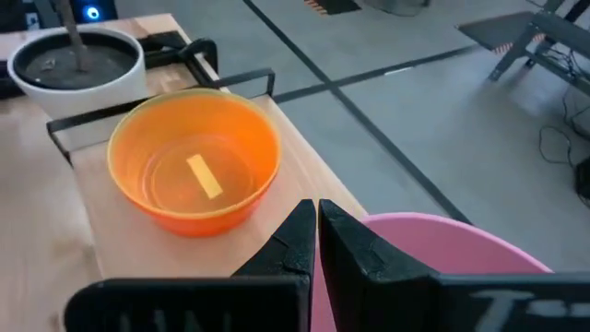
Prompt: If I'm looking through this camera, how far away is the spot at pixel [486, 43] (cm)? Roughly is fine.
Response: 293 cm

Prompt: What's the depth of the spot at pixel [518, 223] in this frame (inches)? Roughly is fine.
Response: 65 in

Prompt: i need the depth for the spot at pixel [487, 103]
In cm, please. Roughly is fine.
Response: 234 cm

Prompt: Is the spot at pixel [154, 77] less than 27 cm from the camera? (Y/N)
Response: N

